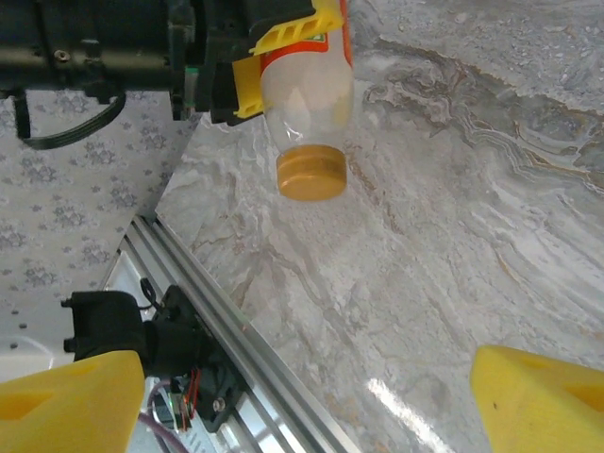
Prompt: If the items were numbered upward starting from the bottom of the picture, which of the capped bottle at [310, 105] or the rail at [235, 330] gets the larger number?
Response: the capped bottle

Prompt: If you set aside whichever of the capped bottle at [310, 105] and the rail at [235, 330] is farther from the camera, is the rail at [235, 330] what remains?
Response: no

Prompt: If the photo were a map with north at the top, would the rail at [235, 330] be south of the capped bottle at [310, 105]?
Response: yes

